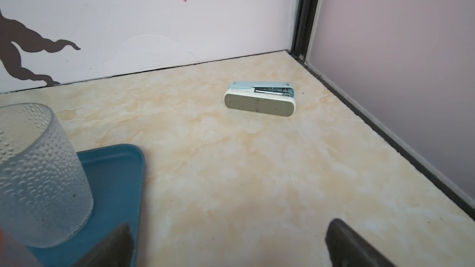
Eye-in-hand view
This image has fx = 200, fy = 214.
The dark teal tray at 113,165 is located 8.2in from the end effector's fingertips.
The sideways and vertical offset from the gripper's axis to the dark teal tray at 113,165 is 5.7in left and 2.7in down.
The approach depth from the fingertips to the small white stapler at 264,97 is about 8.5in.
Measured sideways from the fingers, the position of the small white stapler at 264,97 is 1.9in right.
